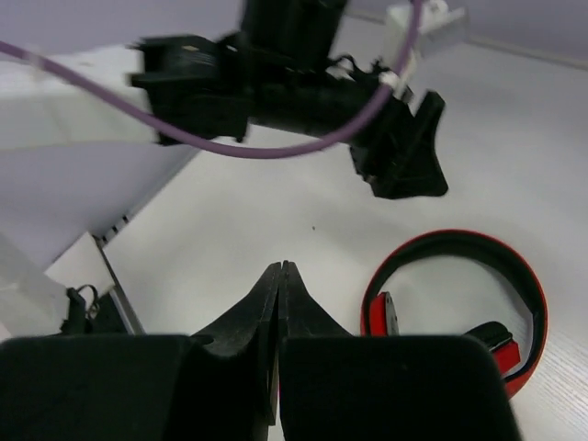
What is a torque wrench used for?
A torque wrench is used to tighten a bolt or nut to a set amount of turning force.

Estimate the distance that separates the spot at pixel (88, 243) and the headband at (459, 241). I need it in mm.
In the real scene, the spot at pixel (88, 243) and the headband at (459, 241) are separated by 675 millimetres, point to point.

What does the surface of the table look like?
The table surface is plain and pale, with a few small dark specks.

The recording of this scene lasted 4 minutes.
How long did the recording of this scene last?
The recording lasted 4 minutes.

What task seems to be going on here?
A robot seems to be getting ready to handle an item lying on a pale table.

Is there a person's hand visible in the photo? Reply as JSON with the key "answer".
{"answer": "no"}

